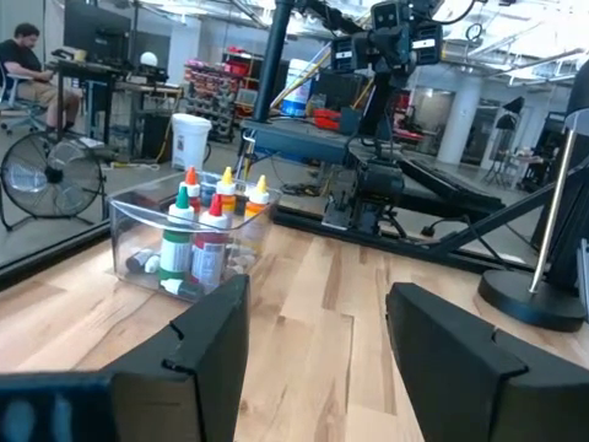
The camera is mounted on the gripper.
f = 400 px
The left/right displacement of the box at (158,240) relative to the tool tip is 0.148 m left.
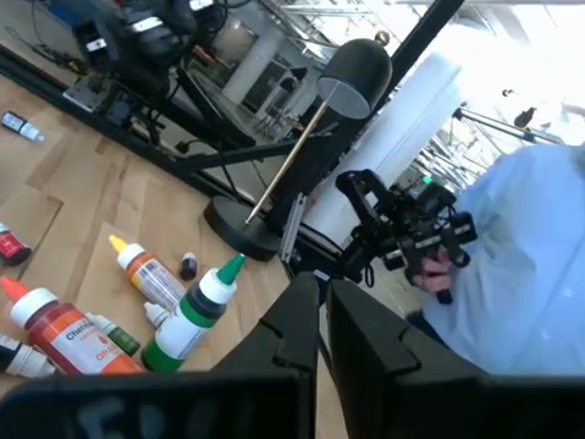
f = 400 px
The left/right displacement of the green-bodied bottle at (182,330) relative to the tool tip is 0.075 m left.
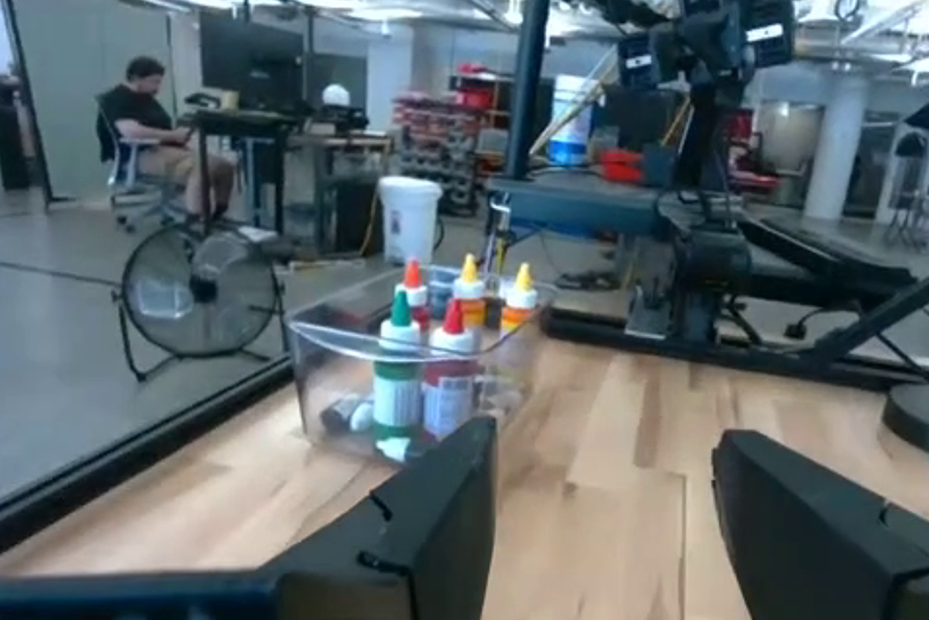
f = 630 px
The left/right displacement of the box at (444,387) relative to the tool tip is 0.087 m left.
